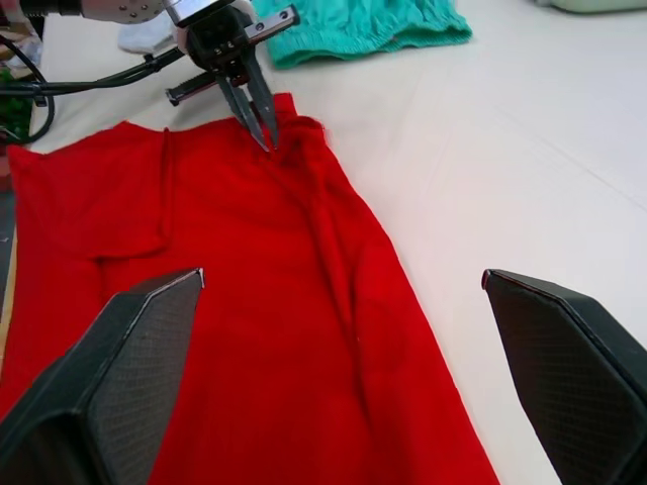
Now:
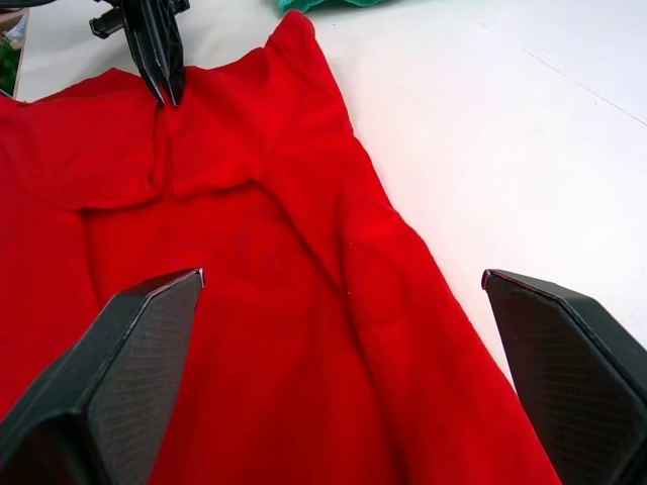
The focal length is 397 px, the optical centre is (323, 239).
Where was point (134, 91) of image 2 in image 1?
[145, 143]
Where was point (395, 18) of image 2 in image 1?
[381, 73]
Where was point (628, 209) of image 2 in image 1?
[582, 257]
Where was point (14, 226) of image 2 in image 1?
[37, 273]
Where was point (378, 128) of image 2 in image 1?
[364, 179]
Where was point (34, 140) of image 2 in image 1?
[54, 191]
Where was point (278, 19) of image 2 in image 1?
[274, 74]
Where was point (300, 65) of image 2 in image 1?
[294, 121]
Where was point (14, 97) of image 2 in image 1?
[33, 147]
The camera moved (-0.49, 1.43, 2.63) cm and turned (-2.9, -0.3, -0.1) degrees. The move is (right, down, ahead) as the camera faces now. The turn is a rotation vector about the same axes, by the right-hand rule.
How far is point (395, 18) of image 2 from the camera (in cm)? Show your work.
In image 1: (381, 73)
Lens distortion: small
With the camera's turn undone = (381, 73) rotated by (2.9, 0.3, 0.1) degrees = (385, 49)
Disparity in y = 49 - 18 = 31 px
Pixels from centre = 49 - 239 = -190 px
Depth = (focal length * move down - pixels from centre * move ahead) / disparity = (397 * 1.43 - (-190) * 2.63) / 31 = (567.71 - (-499.7)) / 31 = 1067.41 / 31 = 34.4 cm
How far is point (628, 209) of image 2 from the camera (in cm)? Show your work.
In image 1: (582, 257)
Lens distortion: small
With the camera's turn undone = (582, 257) rotated by (2.9, 0.3, 0.1) degrees = (585, 237)
Disparity in x = 585 - 628 = -43 px
Pixels from centre = 585 - 323 = 262 px
Depth = (focal length * move right - pixels from centre * move ahead) / disparity = (397 * (-0.49) - 262 * 2.63) / (-43) = (-194.53 - 689.06) / (-43) = -883.59 / (-43) = 20.5 cm
